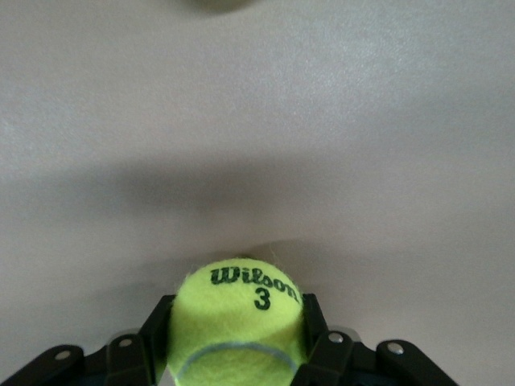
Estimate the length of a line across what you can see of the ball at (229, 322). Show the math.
Real size ≈ 5.6 cm
Endpoints: (170, 322), (302, 322)
Apparent size = 302 − 170 = 132 px
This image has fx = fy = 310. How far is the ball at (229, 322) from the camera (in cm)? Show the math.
Depth = focal length × real size / apparent size = 310 × 5.6 / 132 = 13.2 cm
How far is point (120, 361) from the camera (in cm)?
10.1
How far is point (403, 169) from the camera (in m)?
0.159
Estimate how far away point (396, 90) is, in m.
0.150
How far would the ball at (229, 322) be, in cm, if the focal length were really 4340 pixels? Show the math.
Depth = focal length × real size / apparent size = 4340 × 5.6 / 132 = 184.1 cm
